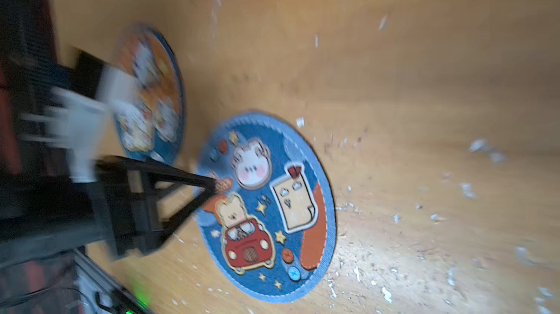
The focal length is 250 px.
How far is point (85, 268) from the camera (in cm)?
60.5
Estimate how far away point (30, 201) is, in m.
0.17
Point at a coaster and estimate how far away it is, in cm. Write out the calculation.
Pixel: (266, 223)
Opposite edges: (231, 119), (300, 297)
Span in pixels = sqrt((300 - 231)^2 + (297 - 119)^2) = 191 px
Real span ≈ 17.2 cm
Depth = focal length * real span / span in pixels = 250 * 17.2 / 191 = 22.5 cm
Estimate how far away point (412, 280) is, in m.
0.17
